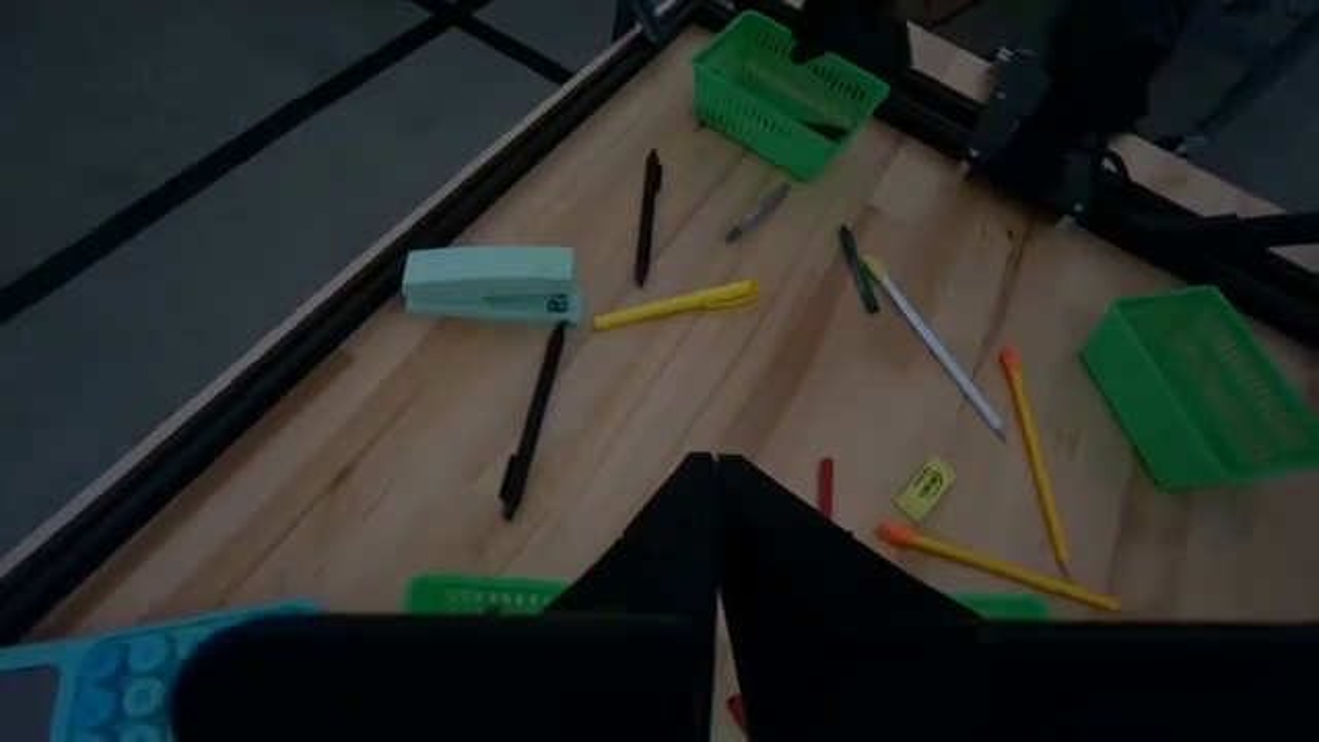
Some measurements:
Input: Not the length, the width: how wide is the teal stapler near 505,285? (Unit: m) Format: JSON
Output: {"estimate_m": 0.053}
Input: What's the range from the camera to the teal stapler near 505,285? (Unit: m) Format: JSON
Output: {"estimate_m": 0.439}
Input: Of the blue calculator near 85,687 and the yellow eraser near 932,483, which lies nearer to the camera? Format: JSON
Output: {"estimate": "blue calculator"}
